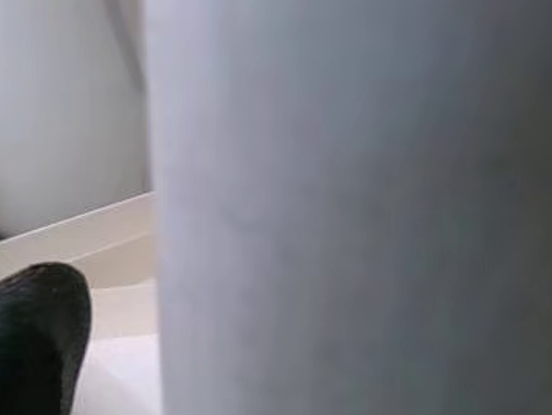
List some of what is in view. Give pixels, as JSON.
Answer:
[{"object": "leg", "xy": [420, 235]}]

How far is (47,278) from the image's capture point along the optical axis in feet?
0.293

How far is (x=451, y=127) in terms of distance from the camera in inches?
3.06

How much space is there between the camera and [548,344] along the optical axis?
58 mm

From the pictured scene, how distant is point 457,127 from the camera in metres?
0.077

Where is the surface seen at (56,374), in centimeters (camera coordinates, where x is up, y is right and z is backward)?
(-1.9, -2.5, -7.0)

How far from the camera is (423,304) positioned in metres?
0.058

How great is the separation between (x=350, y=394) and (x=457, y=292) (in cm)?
1.4

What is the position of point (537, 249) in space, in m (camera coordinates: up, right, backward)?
(-0.004, 0.023, -0.057)

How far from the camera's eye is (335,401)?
6.1 centimetres

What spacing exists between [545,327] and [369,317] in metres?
0.015

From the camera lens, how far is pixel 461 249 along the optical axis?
0.058 meters

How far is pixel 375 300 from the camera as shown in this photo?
0.058m
